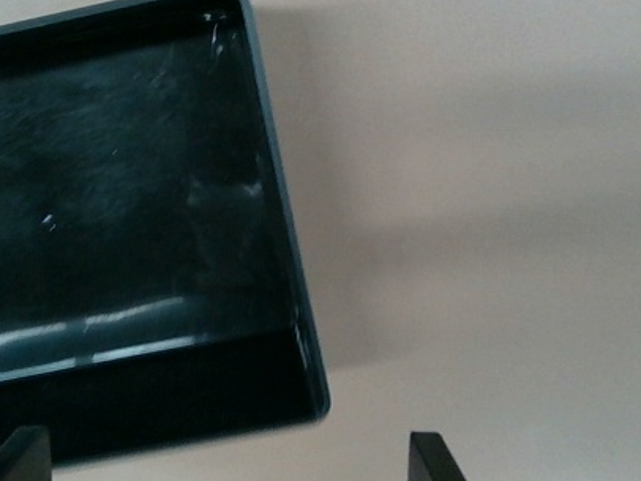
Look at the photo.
please estimate depth for pixel <561, 54>
Measure in centimetres. Answer in JSON.
Answer:
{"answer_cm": 39}
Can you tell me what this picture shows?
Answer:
An empty, glossy black tray sits on a plain pale surface, with the dark tips of a gripper peeking in at the bottom edge.
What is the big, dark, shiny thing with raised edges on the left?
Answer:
A black plastic tray
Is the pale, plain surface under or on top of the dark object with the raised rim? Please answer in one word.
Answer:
Under
